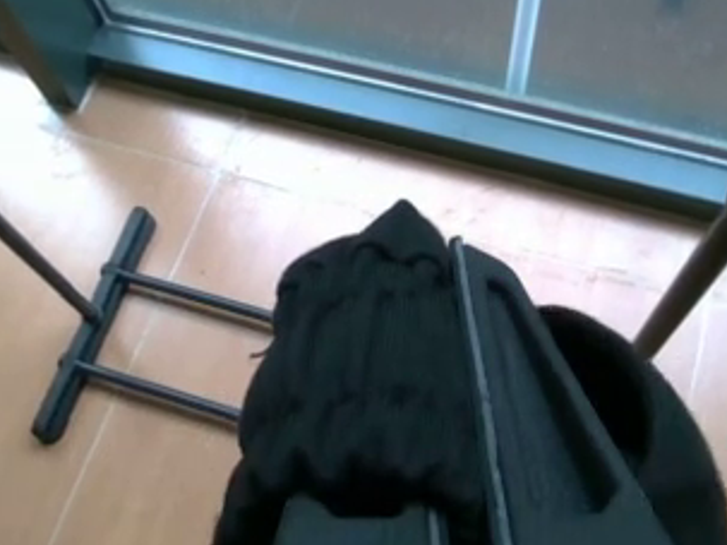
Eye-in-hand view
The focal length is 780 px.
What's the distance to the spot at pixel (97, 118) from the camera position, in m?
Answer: 1.422
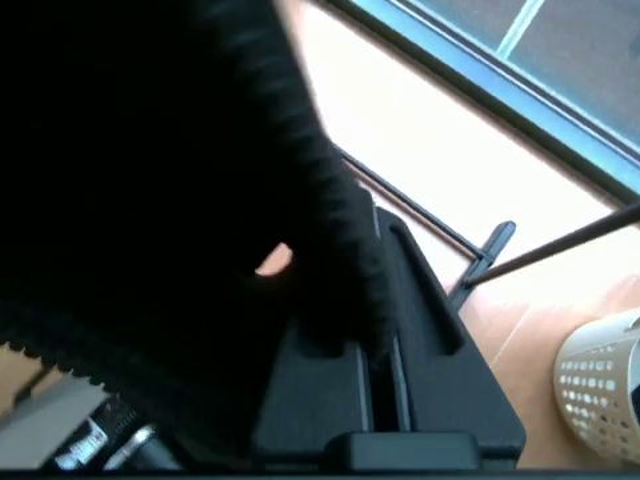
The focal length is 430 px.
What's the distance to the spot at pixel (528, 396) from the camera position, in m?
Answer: 1.020
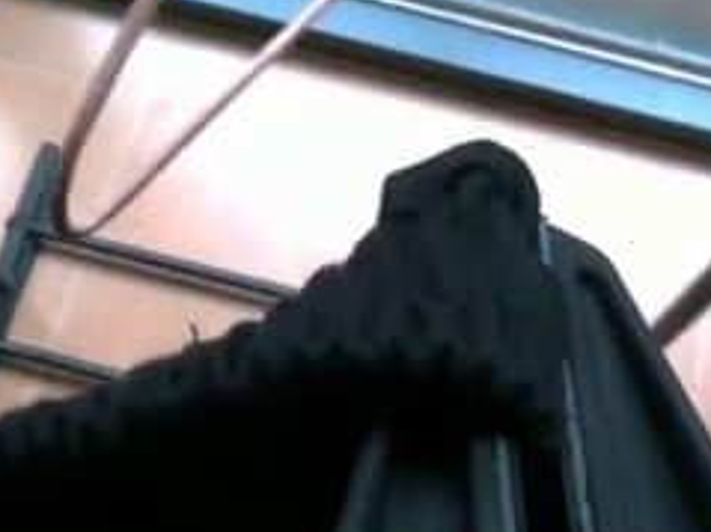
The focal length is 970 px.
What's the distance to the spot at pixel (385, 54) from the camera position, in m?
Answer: 1.360
